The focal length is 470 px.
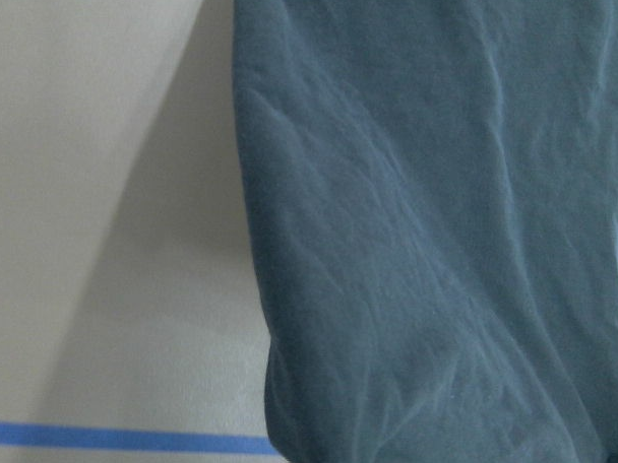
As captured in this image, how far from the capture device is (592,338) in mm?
317

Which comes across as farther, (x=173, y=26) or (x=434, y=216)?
(x=434, y=216)

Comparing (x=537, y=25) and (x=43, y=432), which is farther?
(x=537, y=25)

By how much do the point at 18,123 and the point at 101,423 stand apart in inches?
5.28

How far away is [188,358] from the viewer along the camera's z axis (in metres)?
0.23

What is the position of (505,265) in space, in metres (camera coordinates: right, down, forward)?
(0.115, 0.020, 0.279)

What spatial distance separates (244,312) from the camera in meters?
0.24

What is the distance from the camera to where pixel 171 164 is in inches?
8.25

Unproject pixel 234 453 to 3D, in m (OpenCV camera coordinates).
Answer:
(-0.039, 0.116, 0.247)

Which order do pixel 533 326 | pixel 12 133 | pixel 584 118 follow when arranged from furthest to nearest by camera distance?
pixel 584 118 > pixel 533 326 > pixel 12 133

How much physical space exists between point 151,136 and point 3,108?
0.06m

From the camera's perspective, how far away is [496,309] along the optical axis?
27.4 centimetres

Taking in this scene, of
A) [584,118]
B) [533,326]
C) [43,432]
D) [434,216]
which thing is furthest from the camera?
[584,118]

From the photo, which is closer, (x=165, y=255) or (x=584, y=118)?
(x=165, y=255)

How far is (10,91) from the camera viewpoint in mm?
178

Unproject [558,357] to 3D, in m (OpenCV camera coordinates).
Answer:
(0.159, 0.081, 0.303)

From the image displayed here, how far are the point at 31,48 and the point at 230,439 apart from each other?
201 millimetres

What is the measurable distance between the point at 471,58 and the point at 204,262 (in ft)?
0.62

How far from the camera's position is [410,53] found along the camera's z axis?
257 mm

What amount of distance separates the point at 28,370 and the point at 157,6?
0.16 meters

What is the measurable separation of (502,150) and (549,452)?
0.589ft

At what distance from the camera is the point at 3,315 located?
188 mm

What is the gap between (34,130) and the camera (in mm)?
183
